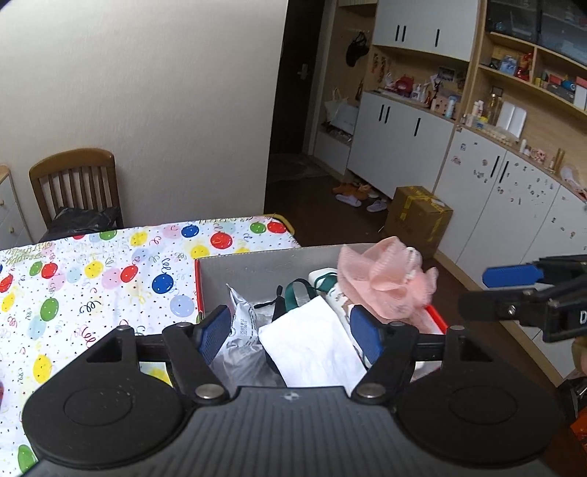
In the depth comparison of point x=473, y=154 and point x=390, y=257, the closer one is point x=390, y=257.
The camera's distance to point x=174, y=299 is greater than its distance to point x=201, y=412 by 35.2 cm.
From the camera's viewpoint, the farther of point x=478, y=287 and point x=118, y=150 is point x=478, y=287.
In camera coordinates, point x=133, y=105 has a depth of 87.4 cm.
As the crow flies, point x=473, y=154 to point x=478, y=287 is 88.5 cm.
The segment joining point x=390, y=257 and point x=133, y=105 has a length of 111.1 cm.
